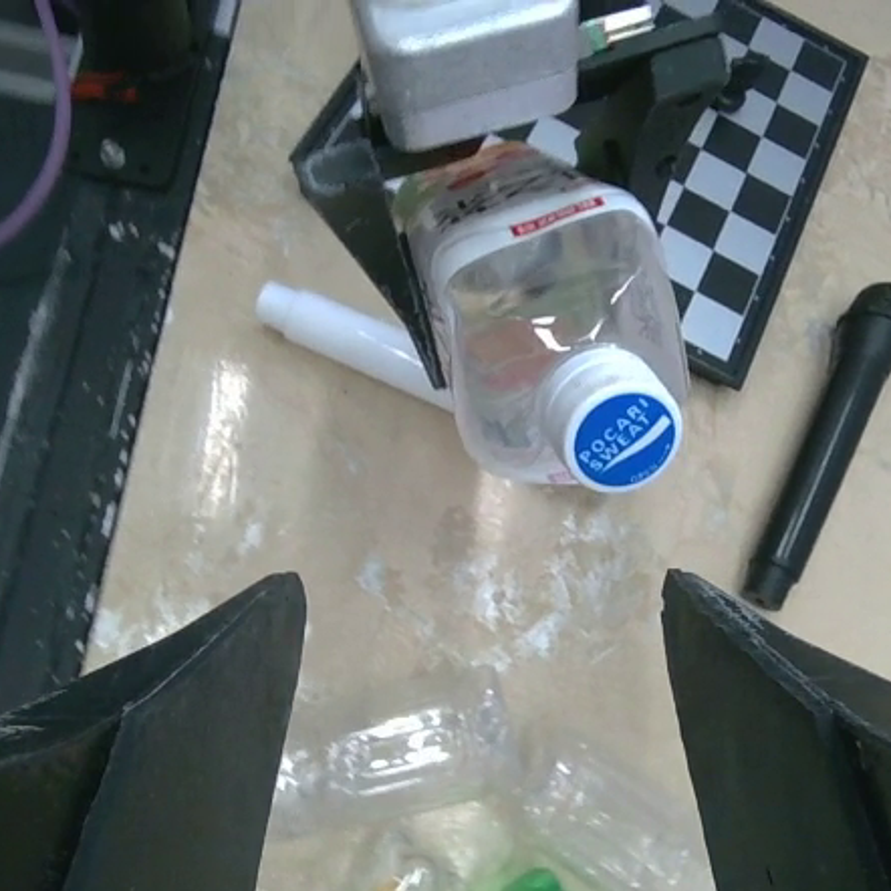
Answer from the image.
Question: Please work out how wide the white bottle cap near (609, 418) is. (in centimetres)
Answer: It measures about 2.8 centimetres.

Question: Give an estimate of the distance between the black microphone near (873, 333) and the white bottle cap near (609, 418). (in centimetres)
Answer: approx 39.5 centimetres

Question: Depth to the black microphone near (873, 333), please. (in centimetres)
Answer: The depth is 49.8 centimetres.

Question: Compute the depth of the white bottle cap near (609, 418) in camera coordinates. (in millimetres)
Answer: Roughly 178 millimetres.

